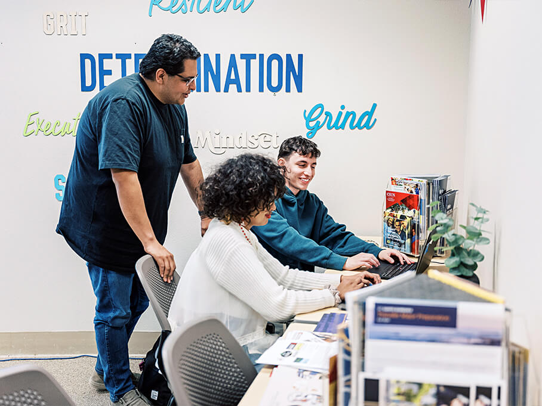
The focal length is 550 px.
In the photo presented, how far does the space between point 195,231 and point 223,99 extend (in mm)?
750

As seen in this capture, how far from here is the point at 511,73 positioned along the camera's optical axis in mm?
1482

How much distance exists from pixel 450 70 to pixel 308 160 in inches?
38.7

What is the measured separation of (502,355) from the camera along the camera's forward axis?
81 cm

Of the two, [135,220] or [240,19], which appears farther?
[240,19]

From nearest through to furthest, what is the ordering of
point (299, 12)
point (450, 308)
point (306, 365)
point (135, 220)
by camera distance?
point (450, 308) → point (306, 365) → point (135, 220) → point (299, 12)

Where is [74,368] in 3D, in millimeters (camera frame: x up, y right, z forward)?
(-906, -1070, 2979)

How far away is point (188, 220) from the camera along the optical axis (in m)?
3.07

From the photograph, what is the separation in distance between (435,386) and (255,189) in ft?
3.41

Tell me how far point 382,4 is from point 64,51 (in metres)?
1.70

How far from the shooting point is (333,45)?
287 centimetres

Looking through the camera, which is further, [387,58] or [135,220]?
[387,58]

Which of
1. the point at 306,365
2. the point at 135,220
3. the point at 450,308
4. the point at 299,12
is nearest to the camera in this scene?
the point at 450,308

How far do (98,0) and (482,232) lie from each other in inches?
90.2

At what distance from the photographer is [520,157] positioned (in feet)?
4.27

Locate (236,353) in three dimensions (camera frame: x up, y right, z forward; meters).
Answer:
(-0.39, -0.09, 1.40)

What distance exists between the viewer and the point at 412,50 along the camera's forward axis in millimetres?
2842

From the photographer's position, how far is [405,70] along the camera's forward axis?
2865mm

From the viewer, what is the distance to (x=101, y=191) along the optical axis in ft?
7.39

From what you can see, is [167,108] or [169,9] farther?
[169,9]

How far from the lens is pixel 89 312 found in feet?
10.3

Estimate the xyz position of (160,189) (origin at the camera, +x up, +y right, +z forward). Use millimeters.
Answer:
(58, -471, 2322)

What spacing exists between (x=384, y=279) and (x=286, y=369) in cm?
85
